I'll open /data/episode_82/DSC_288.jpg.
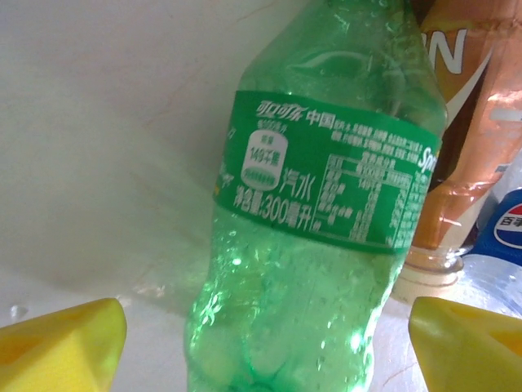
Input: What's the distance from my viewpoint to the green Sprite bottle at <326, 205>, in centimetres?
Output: 7.2
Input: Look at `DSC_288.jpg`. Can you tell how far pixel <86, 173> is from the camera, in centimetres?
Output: 10.8
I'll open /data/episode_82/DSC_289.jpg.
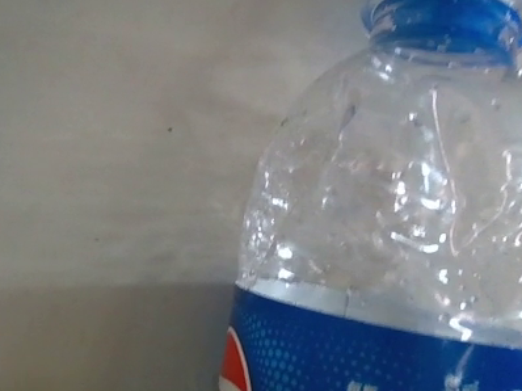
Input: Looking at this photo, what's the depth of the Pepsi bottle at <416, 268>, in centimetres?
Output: 6.4
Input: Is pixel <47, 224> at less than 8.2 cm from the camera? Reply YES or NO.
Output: NO.
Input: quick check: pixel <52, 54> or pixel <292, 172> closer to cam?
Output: pixel <292, 172>
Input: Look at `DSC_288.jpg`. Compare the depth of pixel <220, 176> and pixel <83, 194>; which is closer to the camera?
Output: pixel <220, 176>
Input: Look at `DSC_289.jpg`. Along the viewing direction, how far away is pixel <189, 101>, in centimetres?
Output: 11.1
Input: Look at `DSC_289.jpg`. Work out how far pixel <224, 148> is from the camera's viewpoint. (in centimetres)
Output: 11.2
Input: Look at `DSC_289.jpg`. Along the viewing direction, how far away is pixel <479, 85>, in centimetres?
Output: 7.9
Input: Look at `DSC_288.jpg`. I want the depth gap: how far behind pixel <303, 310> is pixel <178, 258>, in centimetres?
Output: 4.4
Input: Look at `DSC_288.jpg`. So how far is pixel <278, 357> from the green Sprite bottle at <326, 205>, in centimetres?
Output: 4.2
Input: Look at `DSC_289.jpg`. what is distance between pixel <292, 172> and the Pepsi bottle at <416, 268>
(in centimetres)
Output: 2.4
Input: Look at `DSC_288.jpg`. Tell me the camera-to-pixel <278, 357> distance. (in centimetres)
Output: 8.2
